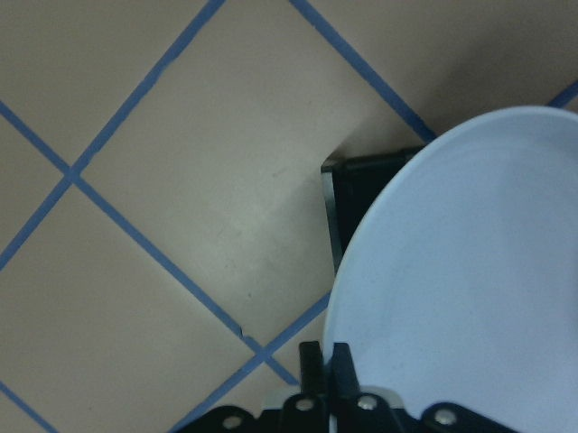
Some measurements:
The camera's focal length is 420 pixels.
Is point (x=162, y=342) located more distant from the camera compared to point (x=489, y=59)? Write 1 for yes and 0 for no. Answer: 1
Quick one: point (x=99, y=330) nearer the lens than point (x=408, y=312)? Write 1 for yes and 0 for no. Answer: 0
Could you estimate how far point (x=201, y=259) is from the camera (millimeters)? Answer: I'd say 369 mm.
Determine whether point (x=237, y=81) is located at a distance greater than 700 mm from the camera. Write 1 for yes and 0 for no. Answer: 0
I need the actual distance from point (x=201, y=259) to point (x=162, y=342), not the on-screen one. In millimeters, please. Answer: The distance is about 94 mm.
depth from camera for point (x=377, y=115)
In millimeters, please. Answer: 325 mm.
